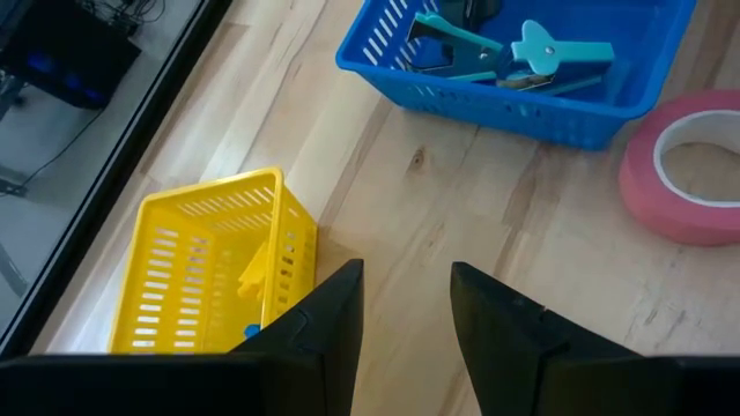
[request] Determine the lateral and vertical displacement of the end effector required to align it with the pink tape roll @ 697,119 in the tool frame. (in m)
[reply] right 0.130 metres, up 0.038 metres
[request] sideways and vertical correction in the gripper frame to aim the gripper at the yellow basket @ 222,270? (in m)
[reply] left 0.120 metres, down 0.078 metres
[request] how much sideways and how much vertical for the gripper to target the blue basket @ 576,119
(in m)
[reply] right 0.076 metres, up 0.038 metres
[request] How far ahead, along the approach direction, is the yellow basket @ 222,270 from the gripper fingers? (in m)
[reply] approximately 0.144 metres
